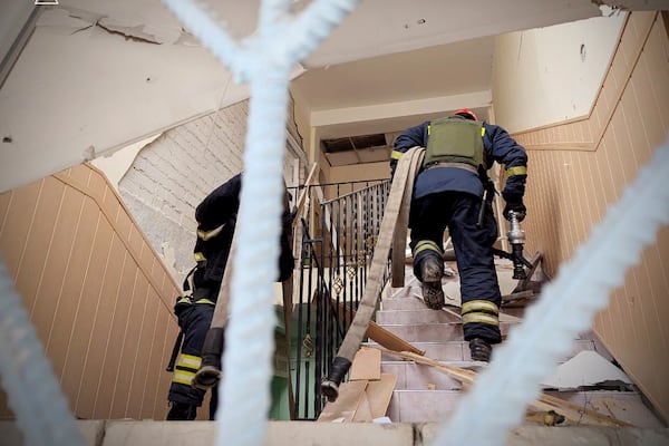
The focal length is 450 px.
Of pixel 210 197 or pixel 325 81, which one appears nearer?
pixel 210 197

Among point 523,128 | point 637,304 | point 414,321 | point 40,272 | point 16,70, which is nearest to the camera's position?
point 16,70

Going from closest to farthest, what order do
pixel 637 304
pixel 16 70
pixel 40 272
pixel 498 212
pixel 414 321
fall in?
pixel 16 70
pixel 637 304
pixel 40 272
pixel 414 321
pixel 498 212

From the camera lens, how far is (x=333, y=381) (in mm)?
1335

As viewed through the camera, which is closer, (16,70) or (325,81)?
(16,70)

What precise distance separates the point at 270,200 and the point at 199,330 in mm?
1741

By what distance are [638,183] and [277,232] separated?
41 cm

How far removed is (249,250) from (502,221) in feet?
21.2

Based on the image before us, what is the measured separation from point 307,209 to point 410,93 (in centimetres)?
301

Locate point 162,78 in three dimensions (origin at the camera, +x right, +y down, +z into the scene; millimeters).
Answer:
(-603, -506, 1587)

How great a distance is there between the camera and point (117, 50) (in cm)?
143

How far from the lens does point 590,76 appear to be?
2.57m

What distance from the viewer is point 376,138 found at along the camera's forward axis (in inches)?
366

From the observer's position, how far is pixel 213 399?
227cm

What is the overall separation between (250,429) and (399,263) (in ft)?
5.57

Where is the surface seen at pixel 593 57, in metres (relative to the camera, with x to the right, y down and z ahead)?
(1.41, -0.90, 2.47)

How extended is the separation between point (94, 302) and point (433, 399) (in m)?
2.14

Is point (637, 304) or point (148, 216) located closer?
point (637, 304)

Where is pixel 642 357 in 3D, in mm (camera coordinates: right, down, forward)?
(1214, 529, 1784)

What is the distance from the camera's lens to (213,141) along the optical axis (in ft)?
16.7

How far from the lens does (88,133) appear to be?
5.26ft

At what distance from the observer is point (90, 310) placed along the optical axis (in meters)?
2.81

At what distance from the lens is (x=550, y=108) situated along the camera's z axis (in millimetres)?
3598
